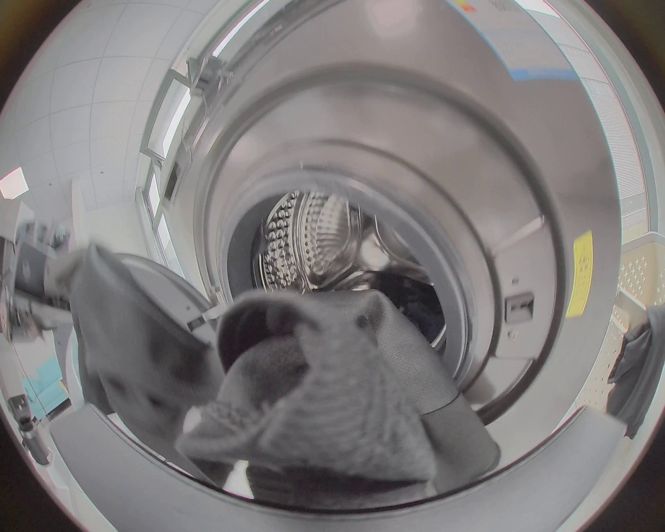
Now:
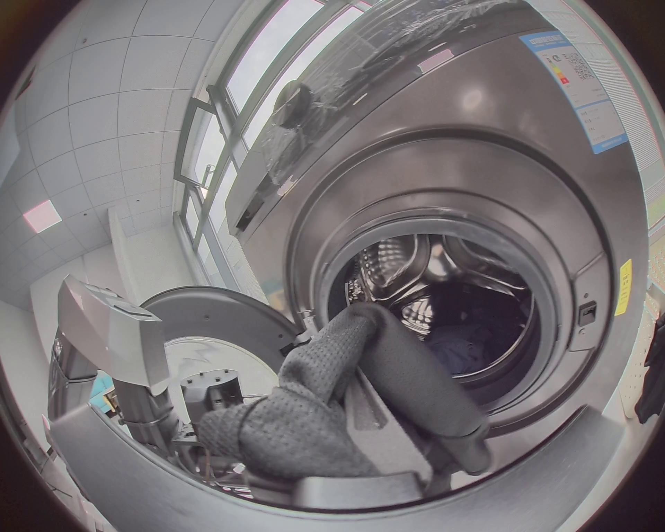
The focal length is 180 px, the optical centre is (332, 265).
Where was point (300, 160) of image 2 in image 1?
[205, 124]
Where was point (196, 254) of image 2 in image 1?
[155, 235]
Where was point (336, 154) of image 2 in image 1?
[228, 116]
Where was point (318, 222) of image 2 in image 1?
[217, 187]
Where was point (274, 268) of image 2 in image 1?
[189, 239]
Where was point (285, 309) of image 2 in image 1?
[199, 283]
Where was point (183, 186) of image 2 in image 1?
[148, 161]
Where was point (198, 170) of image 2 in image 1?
[165, 144]
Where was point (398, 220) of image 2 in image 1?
[271, 176]
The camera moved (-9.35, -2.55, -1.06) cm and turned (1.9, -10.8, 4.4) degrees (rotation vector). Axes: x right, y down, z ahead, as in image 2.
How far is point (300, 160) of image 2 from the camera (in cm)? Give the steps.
Match in image 1: (205, 124)
Lens distortion: too large to triangulate
Depth by eye ~ 19.3 cm
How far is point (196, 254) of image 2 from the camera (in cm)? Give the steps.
Match in image 1: (155, 235)
Lens distortion: too large to triangulate
Depth by eye ~ 307.4 cm
